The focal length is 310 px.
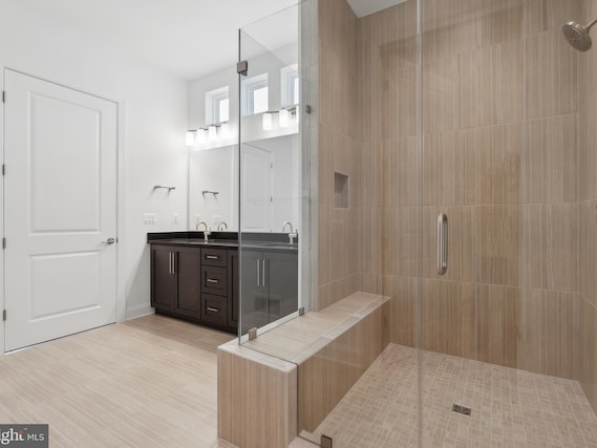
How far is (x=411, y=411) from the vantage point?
1297mm

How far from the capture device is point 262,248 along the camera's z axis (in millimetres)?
1880

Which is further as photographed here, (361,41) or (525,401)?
(361,41)

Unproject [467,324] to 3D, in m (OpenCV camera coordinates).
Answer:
(0.81, 0.48, 1.42)

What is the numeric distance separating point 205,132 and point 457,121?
3.09 meters

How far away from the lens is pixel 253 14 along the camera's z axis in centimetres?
272

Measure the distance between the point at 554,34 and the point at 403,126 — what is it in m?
0.73

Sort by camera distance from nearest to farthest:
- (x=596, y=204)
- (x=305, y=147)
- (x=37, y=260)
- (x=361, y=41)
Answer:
(x=596, y=204)
(x=361, y=41)
(x=305, y=147)
(x=37, y=260)

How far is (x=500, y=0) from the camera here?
137cm

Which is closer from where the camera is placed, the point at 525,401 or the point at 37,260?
the point at 525,401

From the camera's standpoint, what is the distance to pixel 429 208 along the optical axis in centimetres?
143

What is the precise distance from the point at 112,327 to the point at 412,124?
3.27 m

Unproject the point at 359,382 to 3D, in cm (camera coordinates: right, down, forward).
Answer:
(29, 75, 143)

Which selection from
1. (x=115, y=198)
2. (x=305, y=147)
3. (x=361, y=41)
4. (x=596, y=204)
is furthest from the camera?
(x=115, y=198)

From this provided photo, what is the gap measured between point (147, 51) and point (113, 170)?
1.31 meters

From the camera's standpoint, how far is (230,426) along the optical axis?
1.44 meters

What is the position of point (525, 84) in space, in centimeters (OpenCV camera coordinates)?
(102, -63, 133)

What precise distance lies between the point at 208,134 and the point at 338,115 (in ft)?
8.37

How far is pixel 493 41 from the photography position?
4.46 ft

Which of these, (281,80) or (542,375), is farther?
(281,80)

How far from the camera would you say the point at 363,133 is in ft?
4.98

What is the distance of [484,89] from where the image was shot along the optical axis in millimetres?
1387

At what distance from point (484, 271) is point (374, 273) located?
20.1 inches
